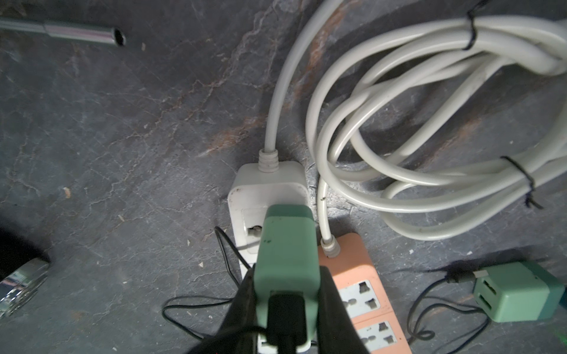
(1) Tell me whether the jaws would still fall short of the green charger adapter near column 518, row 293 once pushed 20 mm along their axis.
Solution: yes
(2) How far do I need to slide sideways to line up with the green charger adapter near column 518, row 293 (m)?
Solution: 0.188 m right
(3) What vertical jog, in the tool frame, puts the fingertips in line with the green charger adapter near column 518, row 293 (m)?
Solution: 0.066 m down
